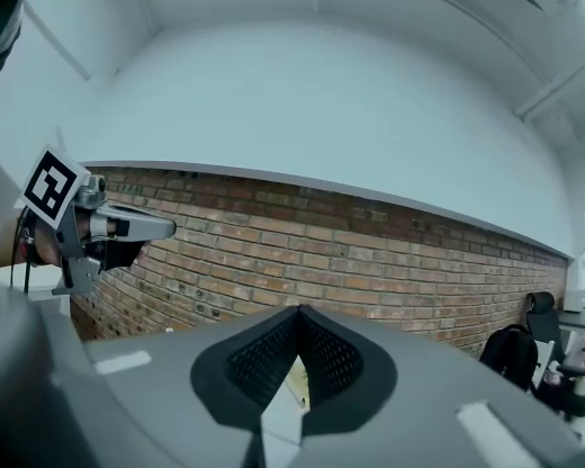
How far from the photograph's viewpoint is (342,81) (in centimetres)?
61.7

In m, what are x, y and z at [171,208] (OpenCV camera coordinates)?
(-0.577, -0.114, 0.715)

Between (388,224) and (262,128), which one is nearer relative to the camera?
(262,128)

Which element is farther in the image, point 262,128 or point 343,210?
point 343,210

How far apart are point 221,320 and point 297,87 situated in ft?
3.499

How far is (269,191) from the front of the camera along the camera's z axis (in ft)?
2.322

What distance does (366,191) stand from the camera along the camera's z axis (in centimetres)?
57.7

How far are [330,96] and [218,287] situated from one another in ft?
3.123

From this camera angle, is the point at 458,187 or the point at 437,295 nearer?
the point at 458,187

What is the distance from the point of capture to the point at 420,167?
22.02 inches

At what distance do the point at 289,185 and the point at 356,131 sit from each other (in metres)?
0.350

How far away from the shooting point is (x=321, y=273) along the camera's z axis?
0.662 m

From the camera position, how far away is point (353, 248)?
670mm

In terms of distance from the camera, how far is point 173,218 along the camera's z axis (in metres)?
0.709

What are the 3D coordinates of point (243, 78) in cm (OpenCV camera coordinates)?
(-25.1, -75.4, 63.1)

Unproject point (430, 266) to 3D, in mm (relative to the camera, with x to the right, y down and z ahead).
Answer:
(636, 157, 647)

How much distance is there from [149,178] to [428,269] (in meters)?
1.474

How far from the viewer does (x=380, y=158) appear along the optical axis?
56.6cm

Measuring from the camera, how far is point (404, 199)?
1.842 feet

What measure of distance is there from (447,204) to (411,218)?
0.566ft

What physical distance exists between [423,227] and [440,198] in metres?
0.172
